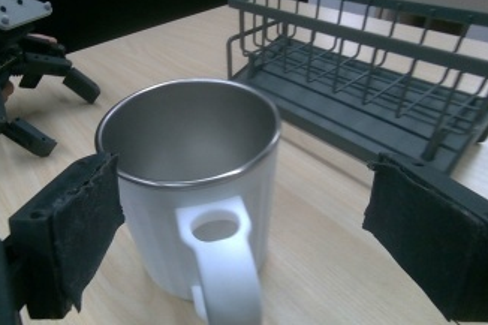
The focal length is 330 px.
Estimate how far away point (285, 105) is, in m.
0.323
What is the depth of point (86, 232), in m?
0.075
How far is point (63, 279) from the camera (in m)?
0.065
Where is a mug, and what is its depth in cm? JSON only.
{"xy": [192, 183], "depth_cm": 12.1}
